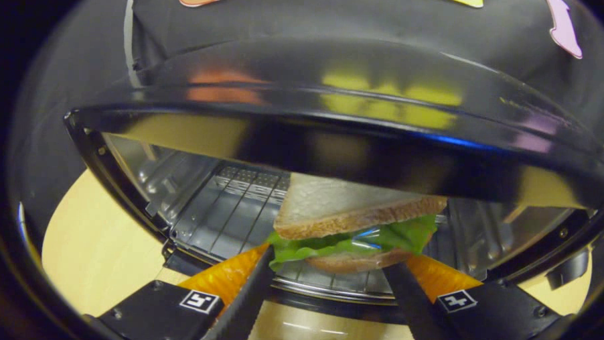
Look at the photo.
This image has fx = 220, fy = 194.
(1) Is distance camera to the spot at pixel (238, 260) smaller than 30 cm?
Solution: yes
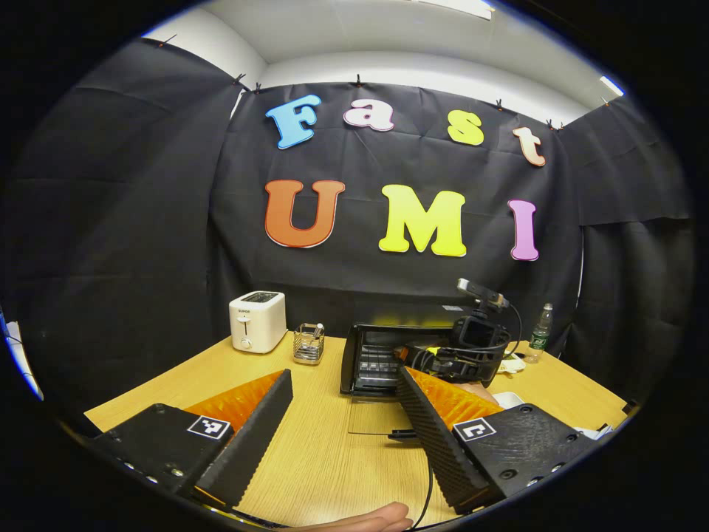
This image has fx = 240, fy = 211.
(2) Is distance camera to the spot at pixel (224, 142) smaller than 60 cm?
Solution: no
